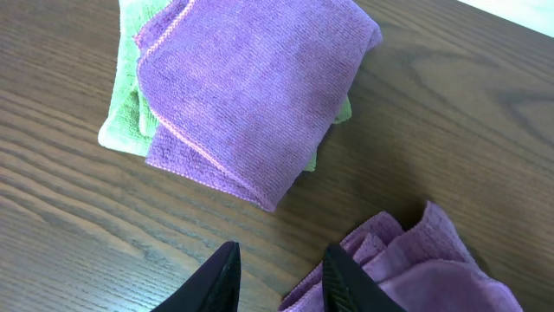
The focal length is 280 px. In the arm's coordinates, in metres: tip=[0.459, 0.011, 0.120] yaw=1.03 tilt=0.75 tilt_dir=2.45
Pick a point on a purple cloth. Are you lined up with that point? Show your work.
Purple cloth: at (248, 64)
Where the gripper would land if lowered vertically: (254, 245)
Offset right in the picture ≈ -0.011 m
Offset up in the picture ≈ 0.109 m
Picture right, in the arm's axes = (cos(yaw), sin(yaw)) = (cos(1.03), sin(1.03)) = (0.515, 0.857)
Picture up, in the arm's axes = (-sin(yaw), cos(yaw)) = (-0.857, 0.515)
Move = offset right · picture right + offset up · picture up = -0.011 · (0.515, 0.857) + 0.109 · (-0.857, 0.515) = (-0.099, 0.047) m
Goal = tip + move = (0.459, 0.011) + (-0.099, 0.047) = (0.360, 0.058) m
Distance to move = √((-0.099)² + 0.047²) = 0.110 m
Lined up (within 0.02 m)? 0.110 ≥ 0.02, so no
